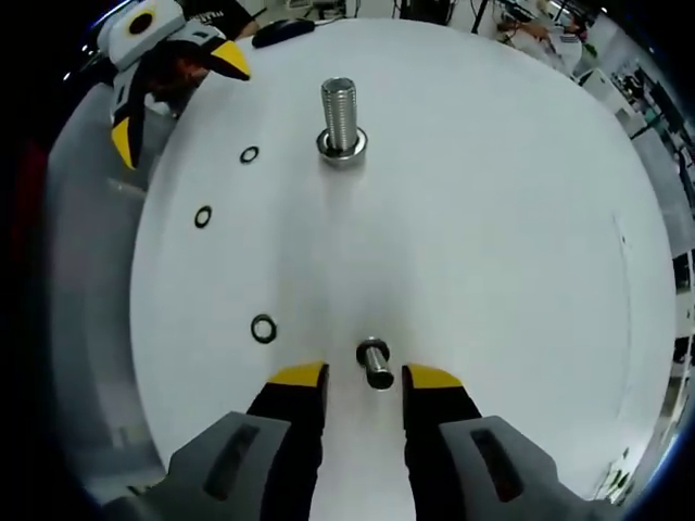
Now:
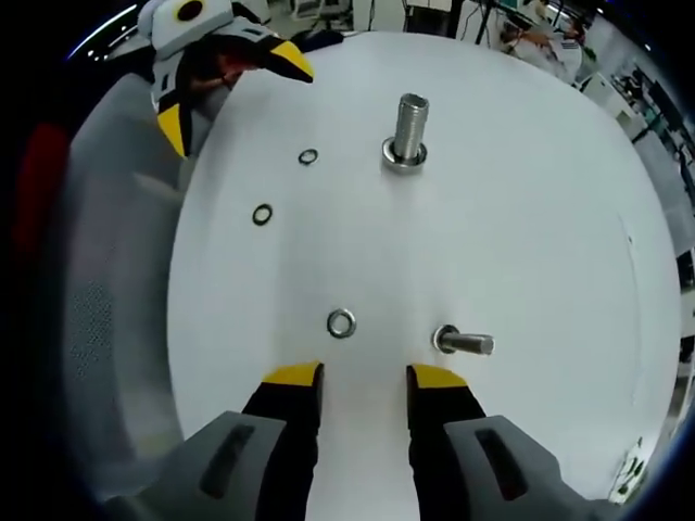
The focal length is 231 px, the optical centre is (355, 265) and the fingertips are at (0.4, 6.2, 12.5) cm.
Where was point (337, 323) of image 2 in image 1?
[262, 328]
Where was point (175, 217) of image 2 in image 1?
[137, 219]
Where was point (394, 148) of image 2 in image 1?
[330, 139]
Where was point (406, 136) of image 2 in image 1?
[337, 124]
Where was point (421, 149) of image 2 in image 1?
[361, 138]
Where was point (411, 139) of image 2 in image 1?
[343, 128]
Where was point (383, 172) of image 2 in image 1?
[321, 166]
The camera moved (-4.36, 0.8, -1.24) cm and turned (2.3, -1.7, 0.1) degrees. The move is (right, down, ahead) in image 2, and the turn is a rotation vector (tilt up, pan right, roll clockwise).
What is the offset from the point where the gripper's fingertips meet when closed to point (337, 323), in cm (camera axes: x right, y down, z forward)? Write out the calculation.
Same point in image 1: (262, 328)
Lens distortion: too large to triangulate
Estimated depth ≈ 15.0 cm
Right of the camera = (x - centre x) × depth / focal length = (337 - 355) × 15.0 / 231 = -1.2 cm
Down from the camera = (y - centre y) × depth / focal length = (323 - 265) × 15.0 / 231 = 3.8 cm
From the fingertips = (right, down, depth) - fingertips = (-1.2, 3.8, 15.0) - (0.4, 6.2, 12.5) = (-1.6, -2.4, 2.5) cm
Between the fingers? no
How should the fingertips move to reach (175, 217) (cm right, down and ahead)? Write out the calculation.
Same point in image 1: (137, 219)
Lens distortion: too large to triangulate
Estimated depth ≈ 18.7 cm
Right of the camera ≈ -19.2 cm
Down from the camera ≈ -5.1 cm
From the fingertips = (right, down, depth) - fingertips = (-19.2, -5.1, 18.7) - (0.4, 6.2, 12.5) = (-19.6, -11.3, 6.2) cm
Between the fingers? no
